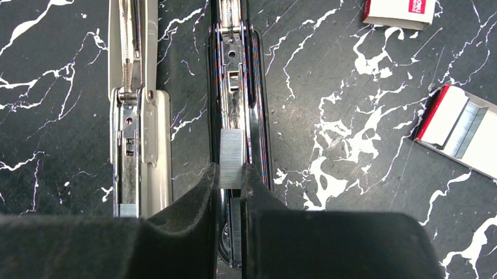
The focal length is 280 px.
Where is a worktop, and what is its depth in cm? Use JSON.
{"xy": [335, 108], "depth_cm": 18.5}
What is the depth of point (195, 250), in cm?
6.5
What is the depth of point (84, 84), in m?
0.196
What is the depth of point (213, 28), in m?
0.166
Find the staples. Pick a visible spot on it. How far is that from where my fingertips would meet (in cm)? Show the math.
Where the fingertips would meet: at (232, 169), depth: about 14.9 cm
Staples: at (230, 153), depth: about 14.6 cm
Ahead = object depth - fingertip depth = 14.6 - 14.9 = -0.3 cm
Right of the fingertips: about -0.1 cm
Down from the fingertips: about -0.9 cm
Distance = sqrt(ahead^2 + right^2 + down^2) = sqrt((-0.3)^2 + (-0.1)^2 + (-0.9)^2) = 1.0 cm
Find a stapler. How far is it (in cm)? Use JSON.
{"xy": [231, 56], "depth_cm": 16.4}
